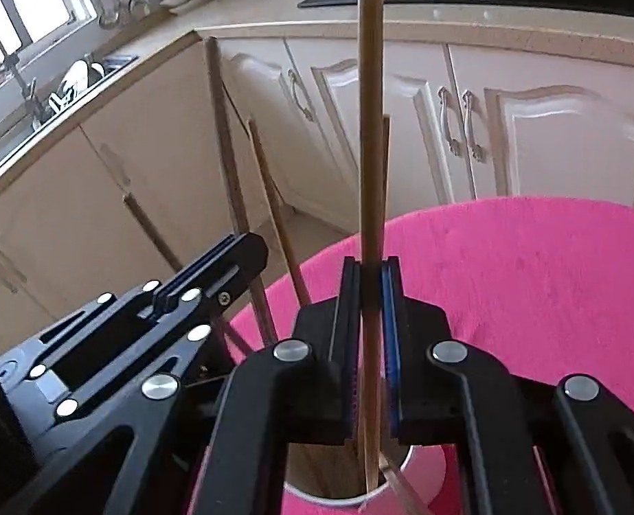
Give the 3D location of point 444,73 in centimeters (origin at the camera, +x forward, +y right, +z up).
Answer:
(58.3, 19.3, 27.8)

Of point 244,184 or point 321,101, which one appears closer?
point 321,101

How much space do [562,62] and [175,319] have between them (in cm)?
52.0

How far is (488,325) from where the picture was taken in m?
0.308

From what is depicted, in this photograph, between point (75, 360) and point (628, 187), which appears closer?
point (75, 360)

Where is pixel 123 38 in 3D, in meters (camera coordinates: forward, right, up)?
(1.334, -0.769, 0.777)

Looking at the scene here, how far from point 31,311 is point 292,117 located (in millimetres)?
927

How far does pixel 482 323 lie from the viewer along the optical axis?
0.312 metres

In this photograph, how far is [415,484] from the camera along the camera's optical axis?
0.658 feet

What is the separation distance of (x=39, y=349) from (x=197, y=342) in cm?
8.1

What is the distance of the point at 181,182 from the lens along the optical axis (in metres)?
1.203

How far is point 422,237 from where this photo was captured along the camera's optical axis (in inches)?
15.34

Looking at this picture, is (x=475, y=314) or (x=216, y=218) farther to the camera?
(x=216, y=218)

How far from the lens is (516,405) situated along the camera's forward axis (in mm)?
65

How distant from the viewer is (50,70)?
122.3cm

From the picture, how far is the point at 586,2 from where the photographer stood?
40.4cm

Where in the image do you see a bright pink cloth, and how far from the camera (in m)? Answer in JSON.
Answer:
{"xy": [608, 310], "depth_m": 0.268}

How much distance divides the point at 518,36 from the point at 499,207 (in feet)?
0.812
